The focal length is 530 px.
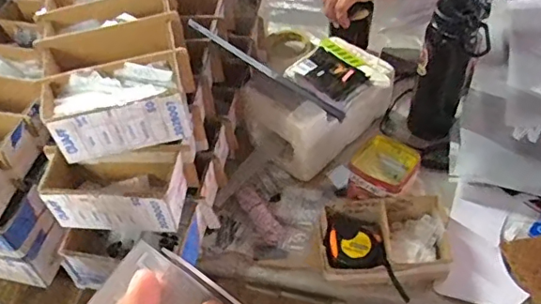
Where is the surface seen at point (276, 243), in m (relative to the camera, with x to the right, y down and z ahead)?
(0.009, 0.138, 0.805)

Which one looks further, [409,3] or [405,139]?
[409,3]

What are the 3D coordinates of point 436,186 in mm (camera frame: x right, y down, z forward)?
(270, 56, 869)

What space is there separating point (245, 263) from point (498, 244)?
14.87 inches

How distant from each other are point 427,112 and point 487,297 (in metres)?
0.384

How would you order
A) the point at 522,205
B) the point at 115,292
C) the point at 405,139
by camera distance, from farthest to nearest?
the point at 405,139
the point at 522,205
the point at 115,292

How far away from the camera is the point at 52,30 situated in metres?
0.699

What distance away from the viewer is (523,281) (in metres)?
0.749

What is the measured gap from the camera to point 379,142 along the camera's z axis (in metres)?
0.840

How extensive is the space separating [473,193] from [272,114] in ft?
1.133

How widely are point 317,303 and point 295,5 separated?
68.7cm

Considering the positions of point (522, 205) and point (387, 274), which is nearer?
point (387, 274)

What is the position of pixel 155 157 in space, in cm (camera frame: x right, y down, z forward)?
(-14.1, 0.6, 65.3)

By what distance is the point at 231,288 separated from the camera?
0.795 m

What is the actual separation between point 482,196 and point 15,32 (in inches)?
30.91

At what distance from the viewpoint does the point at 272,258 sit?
79.9cm

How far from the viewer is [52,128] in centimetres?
58.3

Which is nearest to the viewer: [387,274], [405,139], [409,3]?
[387,274]

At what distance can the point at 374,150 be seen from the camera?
851mm

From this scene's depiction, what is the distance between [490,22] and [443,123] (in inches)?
9.50

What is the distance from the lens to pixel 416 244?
775 millimetres

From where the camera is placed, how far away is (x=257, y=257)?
79.9 centimetres

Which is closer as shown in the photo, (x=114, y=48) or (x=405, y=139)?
(x=114, y=48)
